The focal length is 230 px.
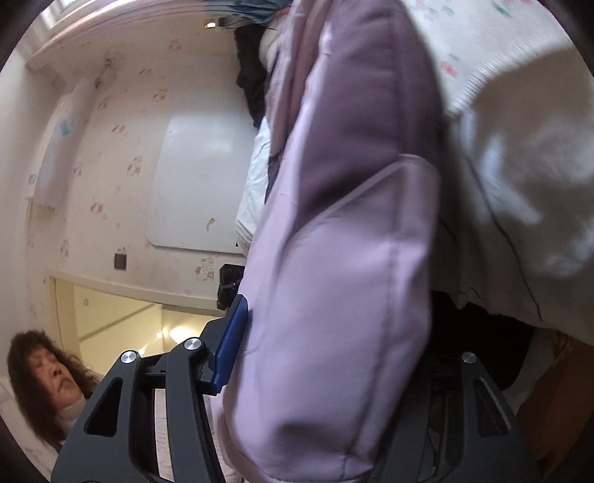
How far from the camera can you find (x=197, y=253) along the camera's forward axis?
1.186 m

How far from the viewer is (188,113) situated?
114.6 cm

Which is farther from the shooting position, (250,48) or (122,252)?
(122,252)

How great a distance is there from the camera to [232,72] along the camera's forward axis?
1148mm

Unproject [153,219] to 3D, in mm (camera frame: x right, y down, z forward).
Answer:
(-824, -134, 1142)

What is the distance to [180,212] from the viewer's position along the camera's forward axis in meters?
1.161

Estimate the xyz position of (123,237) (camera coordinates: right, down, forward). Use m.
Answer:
(-1.056, -0.030, 1.115)

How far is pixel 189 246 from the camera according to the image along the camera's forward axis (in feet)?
3.846

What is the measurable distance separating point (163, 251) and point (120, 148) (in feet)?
2.621

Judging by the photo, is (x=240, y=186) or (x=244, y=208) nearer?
(x=244, y=208)

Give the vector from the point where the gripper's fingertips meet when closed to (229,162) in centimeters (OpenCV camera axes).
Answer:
(-36.6, -47.5, 104.7)

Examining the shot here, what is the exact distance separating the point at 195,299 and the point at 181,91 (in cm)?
133.5

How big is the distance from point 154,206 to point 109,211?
1.221ft

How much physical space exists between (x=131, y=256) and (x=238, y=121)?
3.366ft

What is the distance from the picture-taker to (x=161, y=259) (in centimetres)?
115.8

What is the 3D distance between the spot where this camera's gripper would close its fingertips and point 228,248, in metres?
1.131

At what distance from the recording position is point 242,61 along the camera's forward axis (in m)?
0.948

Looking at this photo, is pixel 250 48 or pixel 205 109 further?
pixel 205 109

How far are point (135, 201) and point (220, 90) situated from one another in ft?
2.845

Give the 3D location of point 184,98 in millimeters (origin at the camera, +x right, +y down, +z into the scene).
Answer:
(-723, -931, 1137)

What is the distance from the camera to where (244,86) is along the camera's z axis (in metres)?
1.006

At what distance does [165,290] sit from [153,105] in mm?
1216

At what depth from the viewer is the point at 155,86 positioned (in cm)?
109.7
